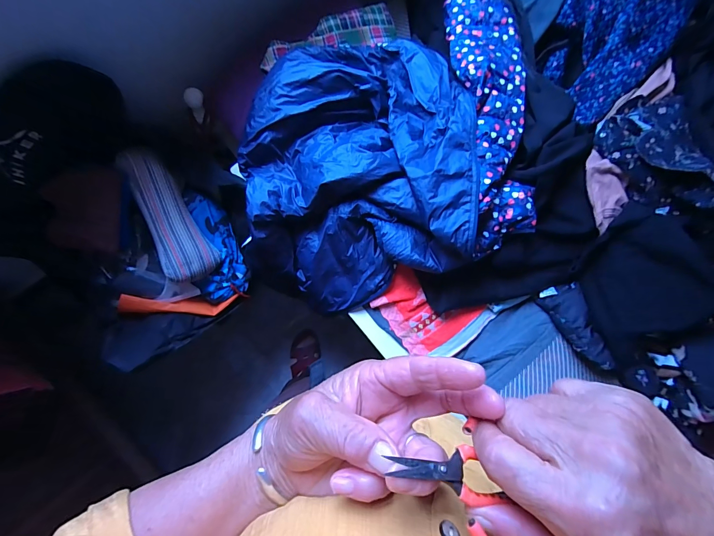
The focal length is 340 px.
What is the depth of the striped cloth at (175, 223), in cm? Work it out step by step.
Opposite edges: (124, 151), (202, 278)
True span: about 33.1 cm
Apparent span = sqrt((202 - 124)^2 + (278 - 151)^2) = 149 px
Depth = focal length * true span / apparent span = 340 * 33.1 / 149 = 75.5 cm
